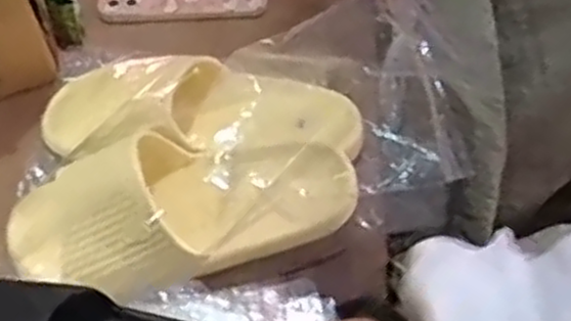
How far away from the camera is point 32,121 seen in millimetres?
679

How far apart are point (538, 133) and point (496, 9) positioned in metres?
0.116

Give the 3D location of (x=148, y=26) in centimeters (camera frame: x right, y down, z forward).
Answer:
(-12.9, -12.7, 74.6)

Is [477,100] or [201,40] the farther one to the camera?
[201,40]

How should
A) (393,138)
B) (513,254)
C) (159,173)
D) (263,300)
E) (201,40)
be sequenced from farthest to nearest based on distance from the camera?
(201,40) → (393,138) → (159,173) → (263,300) → (513,254)

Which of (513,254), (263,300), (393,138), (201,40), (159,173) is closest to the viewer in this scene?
(513,254)

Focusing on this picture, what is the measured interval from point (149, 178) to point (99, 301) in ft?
0.499

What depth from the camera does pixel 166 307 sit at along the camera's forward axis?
537mm

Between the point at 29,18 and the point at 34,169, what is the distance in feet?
0.401

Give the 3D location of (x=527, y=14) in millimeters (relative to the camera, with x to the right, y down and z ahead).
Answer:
(198, -120, 640)

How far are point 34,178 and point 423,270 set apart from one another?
1.152 feet

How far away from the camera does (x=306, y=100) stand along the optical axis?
2.154 ft

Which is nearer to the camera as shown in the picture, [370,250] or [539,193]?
[370,250]

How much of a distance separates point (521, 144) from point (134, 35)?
37.3cm

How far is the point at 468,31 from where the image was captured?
0.606m

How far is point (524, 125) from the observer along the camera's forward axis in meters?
0.677

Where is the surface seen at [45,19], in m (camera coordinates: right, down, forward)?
(-0.200, -0.117, 0.662)

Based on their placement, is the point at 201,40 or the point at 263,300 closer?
the point at 263,300

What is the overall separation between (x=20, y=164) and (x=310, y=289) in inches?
10.77

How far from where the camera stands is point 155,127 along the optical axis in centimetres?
60.1

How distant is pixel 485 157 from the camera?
63.7 cm

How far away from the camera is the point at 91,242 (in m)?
0.561

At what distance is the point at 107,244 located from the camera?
56.0 cm
